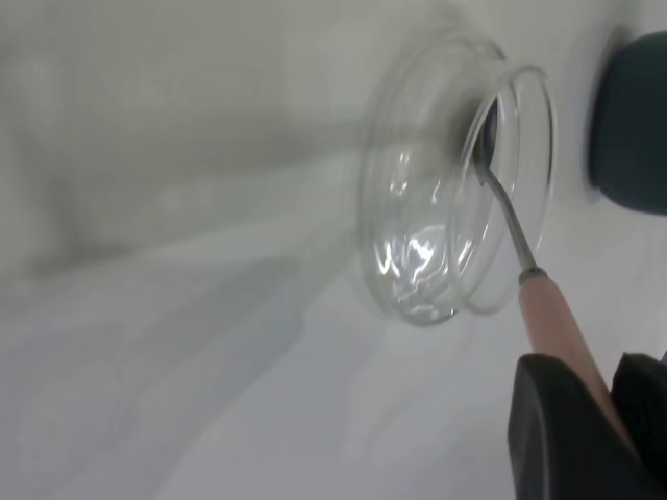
**distance camera the surface at (41, 18)**
around 4.0 in

**distance camera the surface at (242, 255)**
around 5.8 in

**distance camera the surface at (63, 356)**
around 4.5 in

**distance camera the surface at (42, 464)**
around 4.6 in

**distance camera the surface at (630, 108)**
around 12.4 in

**distance camera the surface at (188, 479)**
around 5.8 in

